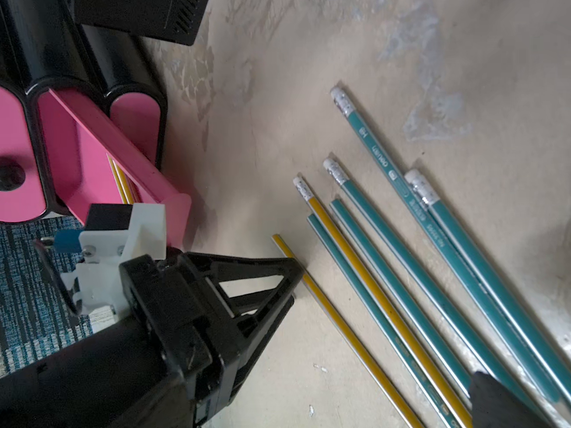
Compute the lateral displacement of the round black knob from the center of the fingertips. No need to be exact.
left by 32 centimeters
From where this photo was taken, how far away is the round black knob? No need to be exact.
~29 centimeters
